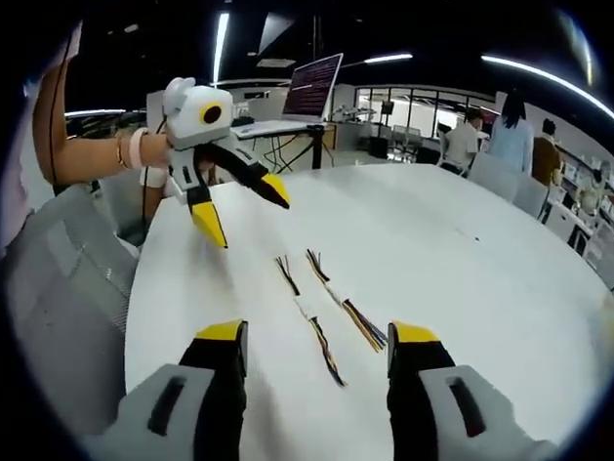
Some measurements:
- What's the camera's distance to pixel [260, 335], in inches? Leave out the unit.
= 7.0
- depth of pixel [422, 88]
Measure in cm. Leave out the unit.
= 373.8
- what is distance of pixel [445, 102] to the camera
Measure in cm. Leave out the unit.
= 348.2
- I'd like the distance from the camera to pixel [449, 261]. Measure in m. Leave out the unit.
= 0.268
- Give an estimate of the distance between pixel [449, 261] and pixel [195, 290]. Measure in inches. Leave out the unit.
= 14.4
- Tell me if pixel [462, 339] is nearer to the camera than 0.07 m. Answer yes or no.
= No.
